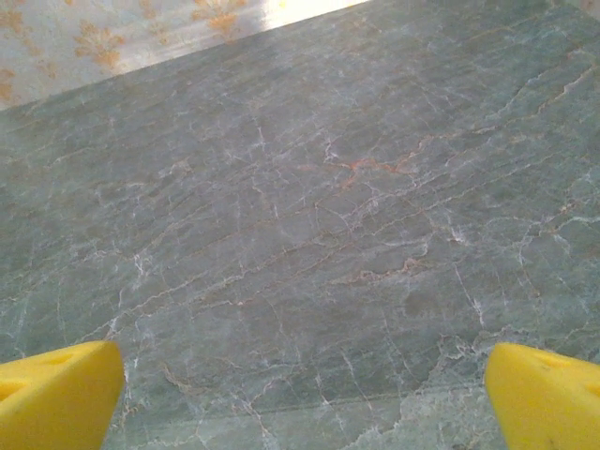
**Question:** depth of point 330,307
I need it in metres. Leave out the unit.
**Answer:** 0.180

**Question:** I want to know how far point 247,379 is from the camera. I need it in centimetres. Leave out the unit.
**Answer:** 16.7

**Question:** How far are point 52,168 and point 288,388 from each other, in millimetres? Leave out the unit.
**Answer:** 307

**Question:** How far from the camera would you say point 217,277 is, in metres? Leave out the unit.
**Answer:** 0.208

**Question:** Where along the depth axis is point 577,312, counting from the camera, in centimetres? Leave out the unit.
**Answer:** 15.2

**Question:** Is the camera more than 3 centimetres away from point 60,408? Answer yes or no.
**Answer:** yes

